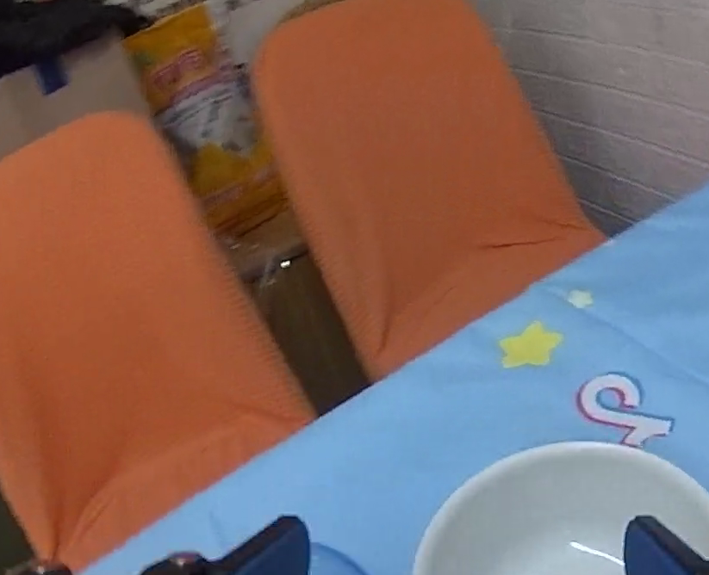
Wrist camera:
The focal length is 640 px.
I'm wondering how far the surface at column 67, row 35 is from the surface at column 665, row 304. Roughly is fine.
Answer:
Just about 33 in.
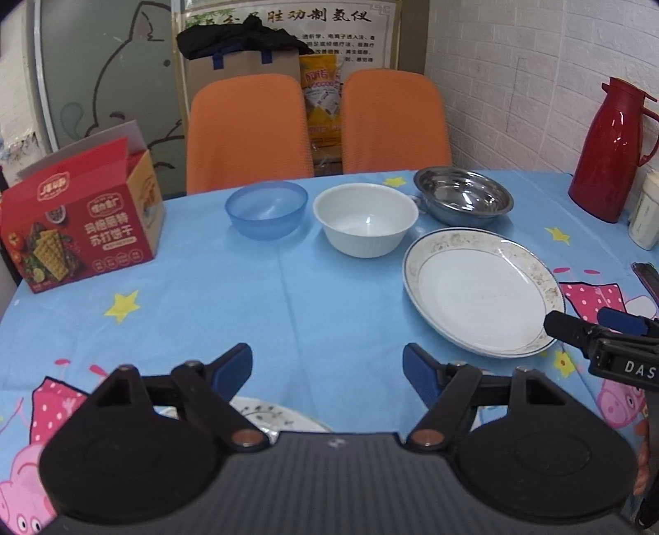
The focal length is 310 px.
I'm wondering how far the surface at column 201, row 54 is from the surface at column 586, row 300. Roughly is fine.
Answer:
Just about 48 in.
